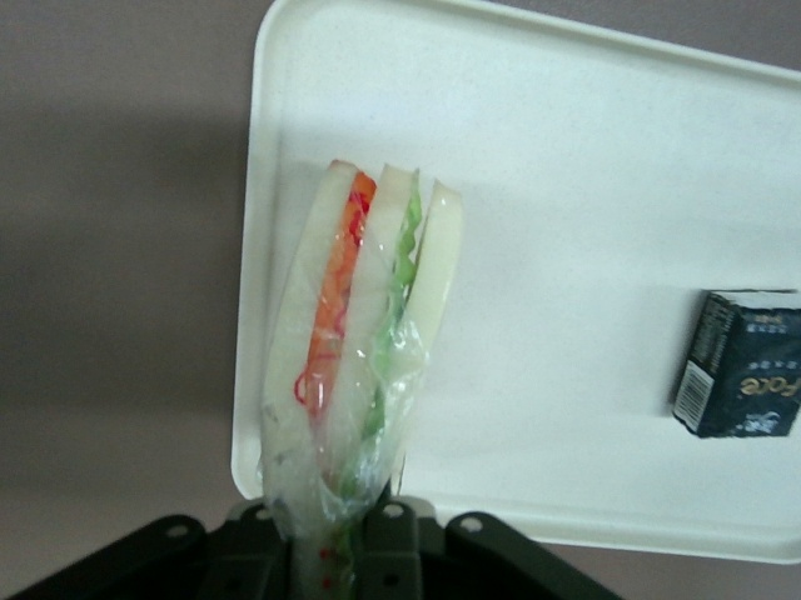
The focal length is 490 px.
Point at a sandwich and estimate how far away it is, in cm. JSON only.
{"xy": [363, 313], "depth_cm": 13.3}
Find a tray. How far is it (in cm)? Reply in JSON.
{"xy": [563, 188], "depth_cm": 22.4}
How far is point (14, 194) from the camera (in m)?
0.213
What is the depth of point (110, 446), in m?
0.264
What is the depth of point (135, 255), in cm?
22.6
